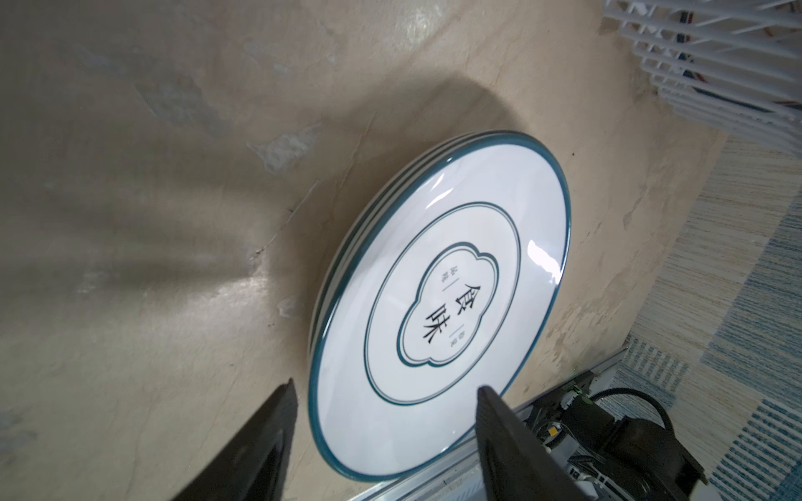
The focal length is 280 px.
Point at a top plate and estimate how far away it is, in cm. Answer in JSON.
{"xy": [435, 312], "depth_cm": 17.4}
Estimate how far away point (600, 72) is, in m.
0.215
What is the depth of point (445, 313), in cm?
18.0
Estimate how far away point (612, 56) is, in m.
0.217
